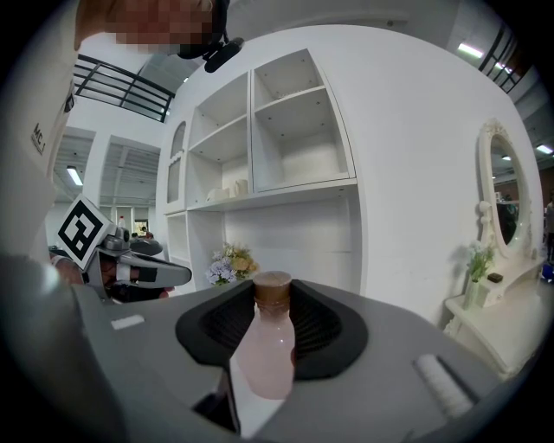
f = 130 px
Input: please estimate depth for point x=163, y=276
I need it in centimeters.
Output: From the viewpoint of this photo, point x=163, y=276 is 13.6 centimeters away.
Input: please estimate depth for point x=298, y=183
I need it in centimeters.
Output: From the viewpoint of this photo, point x=298, y=183 is 32.3 centimeters away.
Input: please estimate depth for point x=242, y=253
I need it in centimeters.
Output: From the viewpoint of this photo, point x=242, y=253 is 67.9 centimeters away.
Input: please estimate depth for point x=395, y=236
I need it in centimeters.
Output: From the viewpoint of this photo, point x=395, y=236 is 39.9 centimeters away.
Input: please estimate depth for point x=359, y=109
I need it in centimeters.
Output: From the viewpoint of this photo, point x=359, y=109 is 41.8 centimeters away.
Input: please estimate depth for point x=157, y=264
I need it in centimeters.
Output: From the viewpoint of this photo, point x=157, y=264 is 13.4 centimeters away.
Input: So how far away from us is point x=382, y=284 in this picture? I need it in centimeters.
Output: Point x=382, y=284 sits 41.5 centimeters from the camera.
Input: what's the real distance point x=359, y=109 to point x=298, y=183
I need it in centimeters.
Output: The real-world distance between point x=359, y=109 and point x=298, y=183 is approximately 51.2 centimeters.
